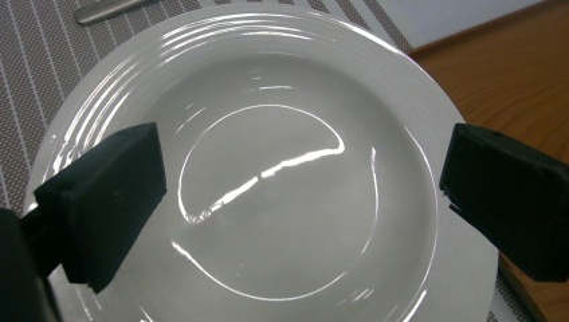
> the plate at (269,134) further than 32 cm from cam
no
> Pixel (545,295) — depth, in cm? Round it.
approximately 17 cm
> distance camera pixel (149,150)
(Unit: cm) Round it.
approximately 8 cm
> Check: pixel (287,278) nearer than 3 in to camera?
no
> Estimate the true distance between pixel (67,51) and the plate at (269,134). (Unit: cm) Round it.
approximately 14 cm
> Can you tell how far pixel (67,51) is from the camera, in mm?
approximately 178 mm
